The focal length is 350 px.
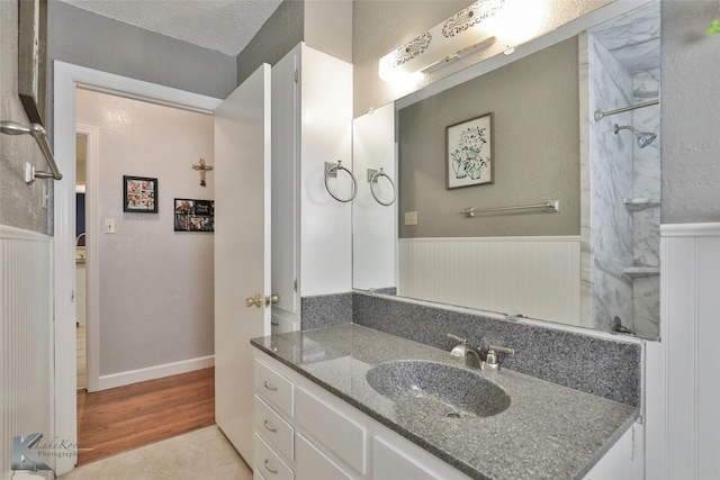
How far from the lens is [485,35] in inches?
47.9

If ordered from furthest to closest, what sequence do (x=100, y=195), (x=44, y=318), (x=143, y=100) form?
(x=100, y=195)
(x=143, y=100)
(x=44, y=318)

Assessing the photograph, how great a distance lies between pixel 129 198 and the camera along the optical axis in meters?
2.88

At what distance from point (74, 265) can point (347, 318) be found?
59.8 inches

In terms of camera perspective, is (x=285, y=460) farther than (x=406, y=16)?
No

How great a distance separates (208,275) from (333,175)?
82.8 inches

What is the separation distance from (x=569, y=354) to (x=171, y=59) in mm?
2510

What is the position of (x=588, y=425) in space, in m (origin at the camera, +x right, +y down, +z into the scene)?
(0.53, 0.43, 0.81)

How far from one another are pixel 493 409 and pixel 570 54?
1091mm

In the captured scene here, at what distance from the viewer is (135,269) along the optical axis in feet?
9.57

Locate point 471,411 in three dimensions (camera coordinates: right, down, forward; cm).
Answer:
(35, 53, 108)

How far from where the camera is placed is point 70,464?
6.01 feet

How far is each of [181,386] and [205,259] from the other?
109cm

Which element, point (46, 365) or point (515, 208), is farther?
point (46, 365)

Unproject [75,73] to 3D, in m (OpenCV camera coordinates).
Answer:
(-1.48, -0.87, 1.82)

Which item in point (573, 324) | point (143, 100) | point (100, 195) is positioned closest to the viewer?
point (573, 324)

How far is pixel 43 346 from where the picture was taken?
147 centimetres

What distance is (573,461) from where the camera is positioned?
68 centimetres

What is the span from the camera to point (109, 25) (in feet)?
6.34

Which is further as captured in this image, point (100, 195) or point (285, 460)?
point (100, 195)

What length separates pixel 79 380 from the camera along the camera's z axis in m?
2.89

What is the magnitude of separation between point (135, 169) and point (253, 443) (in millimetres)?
2424

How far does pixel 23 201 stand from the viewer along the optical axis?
103 cm
